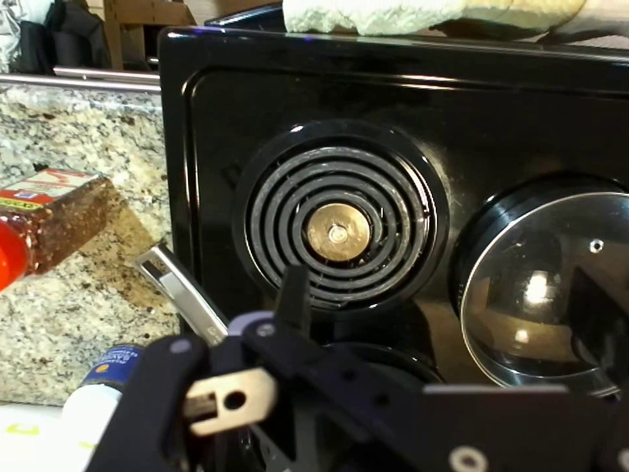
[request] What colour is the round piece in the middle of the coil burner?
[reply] Gold or brass
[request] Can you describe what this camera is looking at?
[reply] The camera looks down at a black stove with a coil burner, next to a speckled stone counter. A round glass lid is on the right, and a clear container with a red lid and a bottle with a blue label are on the left. Dark gripper parts fill the bottom of the view.
[request] closer one? the spot at (140, 225) / the spot at (61, 189)
[reply] The spot at (61, 189), I think.
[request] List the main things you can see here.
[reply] Stove, coil burner, glass lid, speckled counter, clear container, bottle, gripper parts
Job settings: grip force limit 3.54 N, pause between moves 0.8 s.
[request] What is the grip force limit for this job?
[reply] The grip force limit is 3.54 N.
